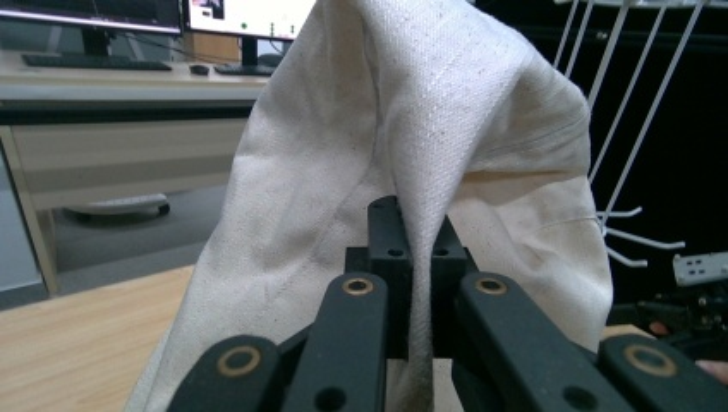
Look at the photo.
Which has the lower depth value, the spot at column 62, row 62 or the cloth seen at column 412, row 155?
the cloth seen at column 412, row 155
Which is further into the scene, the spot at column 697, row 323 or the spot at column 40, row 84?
the spot at column 40, row 84
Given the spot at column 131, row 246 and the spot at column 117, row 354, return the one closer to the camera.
the spot at column 117, row 354
